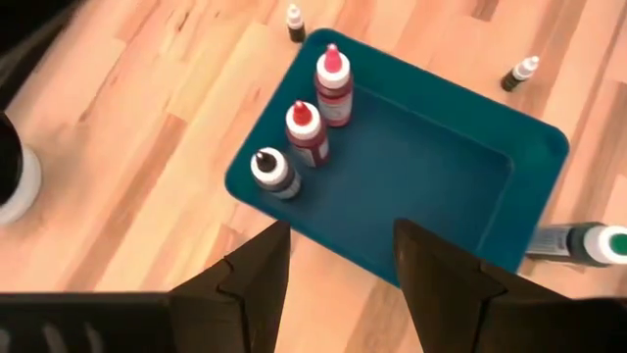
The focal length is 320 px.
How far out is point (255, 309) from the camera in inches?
2.66

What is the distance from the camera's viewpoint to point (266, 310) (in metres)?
0.077

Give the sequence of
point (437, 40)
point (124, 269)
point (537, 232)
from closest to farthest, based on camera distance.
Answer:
point (537, 232) → point (124, 269) → point (437, 40)

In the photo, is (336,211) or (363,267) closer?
(363,267)

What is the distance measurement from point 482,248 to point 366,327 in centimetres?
14.0

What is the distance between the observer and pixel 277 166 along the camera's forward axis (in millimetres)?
249

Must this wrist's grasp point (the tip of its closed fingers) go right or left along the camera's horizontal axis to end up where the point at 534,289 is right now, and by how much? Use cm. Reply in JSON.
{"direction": "right", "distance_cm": 3.2}

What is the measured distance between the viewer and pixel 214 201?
0.349 m

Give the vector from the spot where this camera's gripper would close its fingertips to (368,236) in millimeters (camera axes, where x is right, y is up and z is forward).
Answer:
(45, -40, 219)

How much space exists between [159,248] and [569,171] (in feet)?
1.453

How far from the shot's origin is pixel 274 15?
1.286 ft

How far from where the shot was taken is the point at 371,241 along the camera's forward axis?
0.327 meters

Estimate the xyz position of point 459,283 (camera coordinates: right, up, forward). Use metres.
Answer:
(0.029, -0.021, 0.064)

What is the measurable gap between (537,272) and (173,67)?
0.462 meters

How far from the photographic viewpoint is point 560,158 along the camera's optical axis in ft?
0.864

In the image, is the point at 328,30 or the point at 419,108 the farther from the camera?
the point at 419,108

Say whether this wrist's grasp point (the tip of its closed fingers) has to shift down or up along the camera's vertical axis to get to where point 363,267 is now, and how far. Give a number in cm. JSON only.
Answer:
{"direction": "down", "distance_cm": 6.7}

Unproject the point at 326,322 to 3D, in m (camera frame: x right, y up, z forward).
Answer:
(0.011, -0.142, 0.315)

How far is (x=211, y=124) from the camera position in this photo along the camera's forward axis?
1.206ft

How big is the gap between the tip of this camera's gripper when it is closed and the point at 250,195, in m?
0.210

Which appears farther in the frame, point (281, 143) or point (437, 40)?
point (437, 40)

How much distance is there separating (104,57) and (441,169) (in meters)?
0.430

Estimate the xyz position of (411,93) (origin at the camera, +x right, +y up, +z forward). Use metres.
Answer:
(0.099, 0.089, 0.327)

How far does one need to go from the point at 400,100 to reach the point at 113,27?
1.229ft

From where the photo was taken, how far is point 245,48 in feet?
1.264

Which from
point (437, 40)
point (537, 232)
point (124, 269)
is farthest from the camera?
point (437, 40)

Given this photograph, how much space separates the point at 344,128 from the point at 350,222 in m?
0.104
